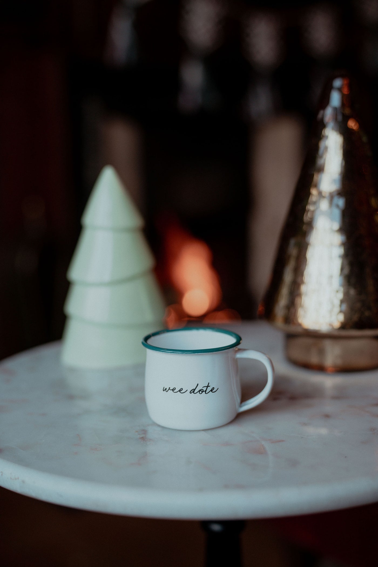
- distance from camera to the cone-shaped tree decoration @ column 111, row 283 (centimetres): 62
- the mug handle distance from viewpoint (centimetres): 48
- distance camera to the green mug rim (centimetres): 46
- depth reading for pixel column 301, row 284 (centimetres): 56
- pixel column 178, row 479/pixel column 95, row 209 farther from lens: pixel column 95, row 209
